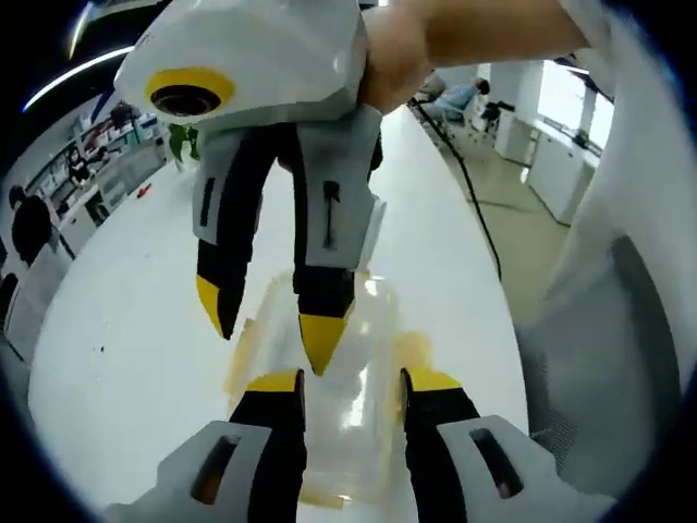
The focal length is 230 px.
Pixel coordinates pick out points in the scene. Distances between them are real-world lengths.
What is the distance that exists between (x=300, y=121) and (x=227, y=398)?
0.240m

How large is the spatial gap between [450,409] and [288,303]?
0.728 ft

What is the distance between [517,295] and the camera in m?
1.198

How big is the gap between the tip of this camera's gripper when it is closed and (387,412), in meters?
0.103

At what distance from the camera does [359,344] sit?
22.3 cm

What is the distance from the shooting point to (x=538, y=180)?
6.567 ft

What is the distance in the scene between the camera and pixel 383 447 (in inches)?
5.96

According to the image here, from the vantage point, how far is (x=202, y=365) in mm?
198

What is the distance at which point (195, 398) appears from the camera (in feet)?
0.559

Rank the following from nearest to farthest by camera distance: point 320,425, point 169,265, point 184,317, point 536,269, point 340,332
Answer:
point 340,332 → point 320,425 → point 184,317 → point 169,265 → point 536,269

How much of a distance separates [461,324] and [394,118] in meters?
1.034

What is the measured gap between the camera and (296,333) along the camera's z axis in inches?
9.13

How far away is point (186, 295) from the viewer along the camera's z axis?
0.863 feet

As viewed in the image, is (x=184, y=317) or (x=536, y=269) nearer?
(x=184, y=317)

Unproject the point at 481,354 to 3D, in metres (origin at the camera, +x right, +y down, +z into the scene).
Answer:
(0.136, 0.098, 0.205)

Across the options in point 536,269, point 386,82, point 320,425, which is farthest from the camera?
point 536,269

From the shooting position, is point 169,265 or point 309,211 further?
point 169,265

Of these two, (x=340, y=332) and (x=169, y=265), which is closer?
(x=340, y=332)

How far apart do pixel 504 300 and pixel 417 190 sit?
273 millimetres

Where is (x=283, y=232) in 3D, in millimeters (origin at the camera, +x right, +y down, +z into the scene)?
(-110, -47, 348)

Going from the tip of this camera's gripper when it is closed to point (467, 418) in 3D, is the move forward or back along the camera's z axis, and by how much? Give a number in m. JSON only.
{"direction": "back", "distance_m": 0.067}

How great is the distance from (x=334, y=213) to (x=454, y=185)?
0.450 meters

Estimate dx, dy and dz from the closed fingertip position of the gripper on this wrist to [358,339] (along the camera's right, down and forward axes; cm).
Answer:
(0.7, 2.8, 10.3)

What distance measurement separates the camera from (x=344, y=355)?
215mm

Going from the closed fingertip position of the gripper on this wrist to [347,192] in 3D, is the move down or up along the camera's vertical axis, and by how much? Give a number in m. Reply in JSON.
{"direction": "up", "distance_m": 0.077}

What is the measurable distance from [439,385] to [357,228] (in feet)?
0.240

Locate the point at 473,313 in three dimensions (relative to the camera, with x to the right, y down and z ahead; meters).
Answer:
(0.140, 0.059, 0.242)
